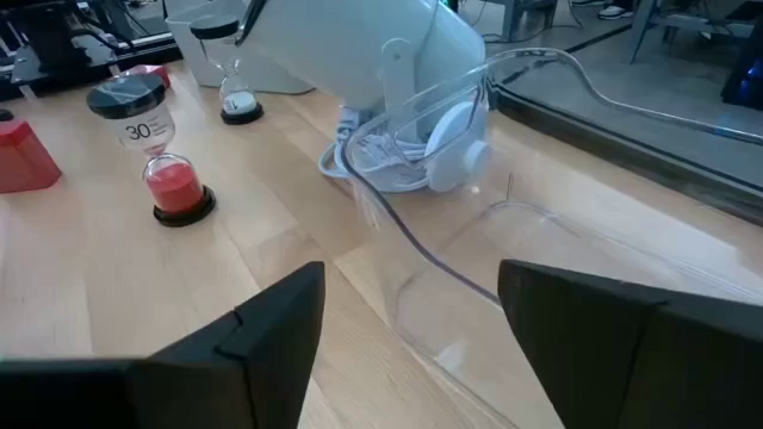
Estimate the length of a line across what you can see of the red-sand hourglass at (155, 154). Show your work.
Real size ≈ 11.0 cm
Opposite edges: (117, 77), (190, 223)
Size in the image = √((190 - 117)² + (223 - 77)²) = 163 px
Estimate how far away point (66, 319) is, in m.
0.235
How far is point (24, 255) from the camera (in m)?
0.282
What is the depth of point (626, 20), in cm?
337.5
